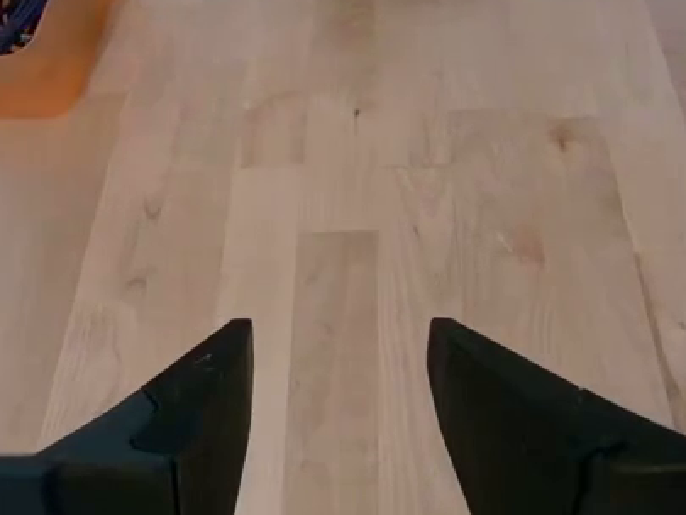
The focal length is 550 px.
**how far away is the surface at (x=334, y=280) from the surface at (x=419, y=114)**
about 13.2 cm

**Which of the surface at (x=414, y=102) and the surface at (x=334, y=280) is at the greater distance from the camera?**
the surface at (x=414, y=102)

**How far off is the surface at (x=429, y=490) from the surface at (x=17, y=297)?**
about 27.0 cm

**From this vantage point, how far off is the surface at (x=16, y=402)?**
about 29.9 cm

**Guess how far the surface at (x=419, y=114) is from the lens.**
about 37.1 cm

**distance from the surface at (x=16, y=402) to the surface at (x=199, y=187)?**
about 17.1 cm

